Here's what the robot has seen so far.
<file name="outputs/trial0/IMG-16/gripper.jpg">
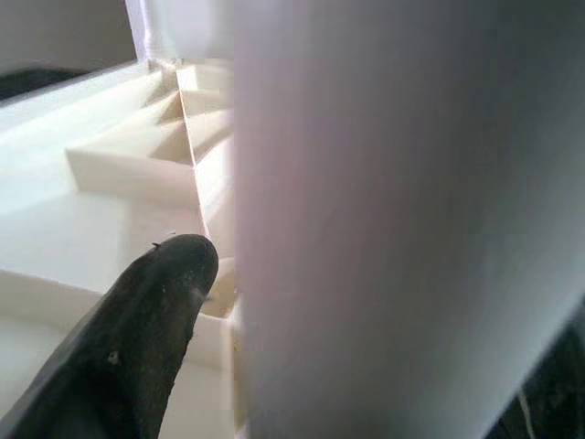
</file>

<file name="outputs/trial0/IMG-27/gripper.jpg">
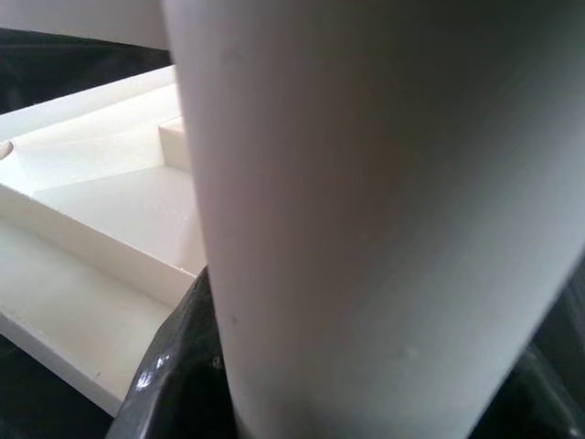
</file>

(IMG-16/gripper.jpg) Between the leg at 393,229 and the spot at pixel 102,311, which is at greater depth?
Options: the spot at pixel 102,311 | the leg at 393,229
the spot at pixel 102,311
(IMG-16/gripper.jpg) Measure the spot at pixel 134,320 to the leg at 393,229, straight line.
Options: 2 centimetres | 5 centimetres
5 centimetres
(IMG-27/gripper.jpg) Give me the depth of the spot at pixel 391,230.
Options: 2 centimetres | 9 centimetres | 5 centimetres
5 centimetres
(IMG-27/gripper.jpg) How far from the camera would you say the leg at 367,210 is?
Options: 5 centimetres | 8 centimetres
5 centimetres
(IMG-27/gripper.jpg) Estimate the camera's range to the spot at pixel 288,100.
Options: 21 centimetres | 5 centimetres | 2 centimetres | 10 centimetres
5 centimetres
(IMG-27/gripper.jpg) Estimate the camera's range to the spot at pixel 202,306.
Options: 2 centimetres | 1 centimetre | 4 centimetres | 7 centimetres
7 centimetres
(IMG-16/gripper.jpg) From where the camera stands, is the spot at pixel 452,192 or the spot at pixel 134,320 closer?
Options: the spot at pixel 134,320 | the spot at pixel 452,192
the spot at pixel 452,192
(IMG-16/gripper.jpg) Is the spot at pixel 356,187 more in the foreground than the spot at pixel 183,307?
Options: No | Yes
Yes
